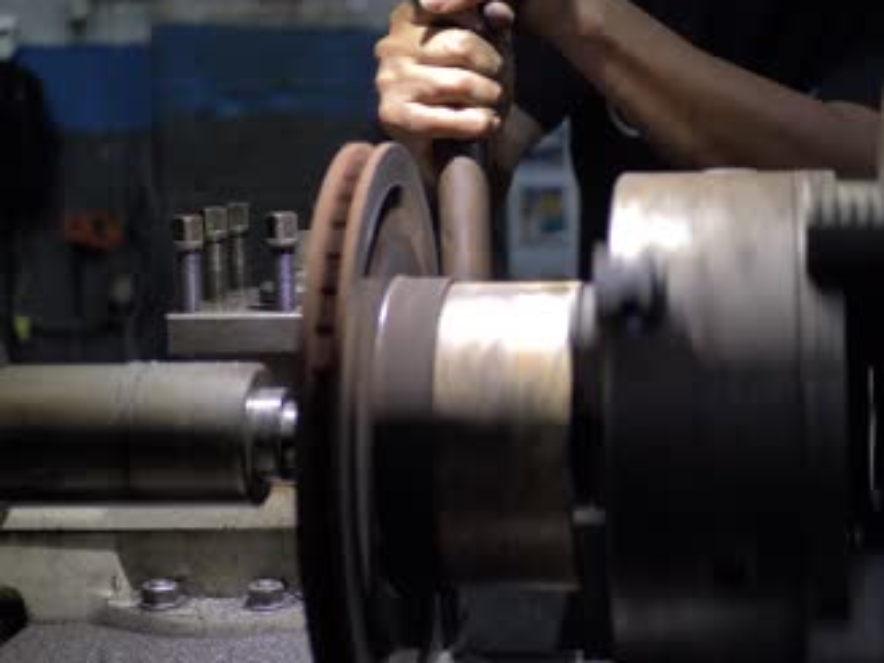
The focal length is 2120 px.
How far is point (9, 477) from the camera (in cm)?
101.3
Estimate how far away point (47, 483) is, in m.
1.01
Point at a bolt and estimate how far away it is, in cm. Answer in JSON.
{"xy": [187, 261], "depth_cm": 155.9}
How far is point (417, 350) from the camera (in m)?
0.98
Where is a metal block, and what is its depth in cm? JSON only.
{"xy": [233, 334], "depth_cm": 151.1}
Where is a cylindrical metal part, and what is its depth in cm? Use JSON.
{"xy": [485, 420], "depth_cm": 96.7}
